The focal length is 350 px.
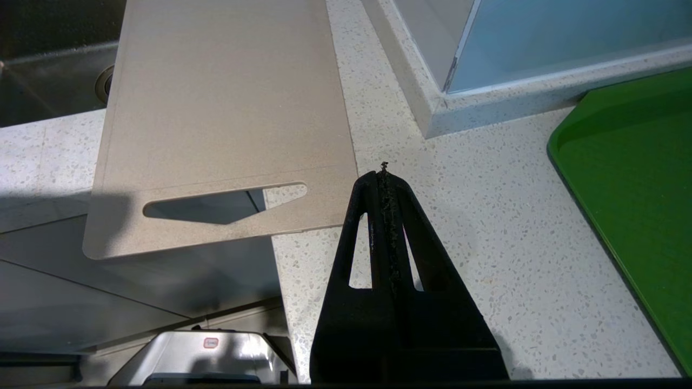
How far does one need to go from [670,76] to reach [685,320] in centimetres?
24.8

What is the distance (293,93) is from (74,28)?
586mm

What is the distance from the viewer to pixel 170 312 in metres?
0.89

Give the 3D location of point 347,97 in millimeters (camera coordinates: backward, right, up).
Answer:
(-378, 2, 106)

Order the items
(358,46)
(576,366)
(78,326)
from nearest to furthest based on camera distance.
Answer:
(576,366) → (358,46) → (78,326)

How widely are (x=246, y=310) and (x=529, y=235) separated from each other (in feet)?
3.29

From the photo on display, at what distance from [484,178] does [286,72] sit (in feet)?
0.79

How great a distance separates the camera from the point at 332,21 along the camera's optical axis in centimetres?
43.1

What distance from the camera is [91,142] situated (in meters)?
0.36

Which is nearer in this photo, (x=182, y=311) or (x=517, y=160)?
(x=517, y=160)

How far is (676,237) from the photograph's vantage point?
0.30 meters

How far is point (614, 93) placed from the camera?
13.63 inches

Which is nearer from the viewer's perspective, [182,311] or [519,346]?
[519,346]

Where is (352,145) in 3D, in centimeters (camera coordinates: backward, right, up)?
(-35.1, 0.7, 5.1)

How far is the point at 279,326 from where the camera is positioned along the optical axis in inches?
43.08

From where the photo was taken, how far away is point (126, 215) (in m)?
0.32

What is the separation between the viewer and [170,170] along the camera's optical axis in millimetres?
337

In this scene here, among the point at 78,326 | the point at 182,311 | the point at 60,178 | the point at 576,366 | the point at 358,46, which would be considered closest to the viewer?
the point at 576,366

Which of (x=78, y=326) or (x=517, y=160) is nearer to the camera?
(x=517, y=160)

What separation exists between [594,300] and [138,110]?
1.545 ft

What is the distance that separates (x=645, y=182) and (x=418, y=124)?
0.23 metres

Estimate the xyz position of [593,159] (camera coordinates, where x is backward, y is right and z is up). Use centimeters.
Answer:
(-34.3, 24.8, 3.6)

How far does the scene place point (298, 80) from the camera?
38.5cm
